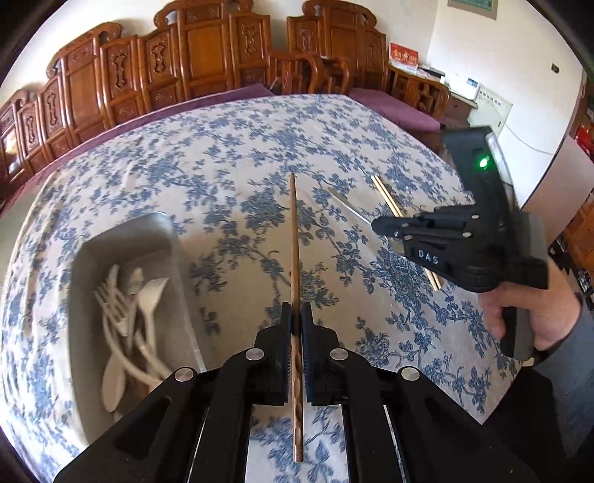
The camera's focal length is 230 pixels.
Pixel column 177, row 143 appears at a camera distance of 0.370m.
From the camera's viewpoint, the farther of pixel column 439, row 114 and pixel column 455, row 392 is pixel column 439, row 114.
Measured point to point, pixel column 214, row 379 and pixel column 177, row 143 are 0.447m apart.
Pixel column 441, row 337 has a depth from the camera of 0.186m.
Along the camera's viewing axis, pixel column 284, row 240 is 0.244m out.
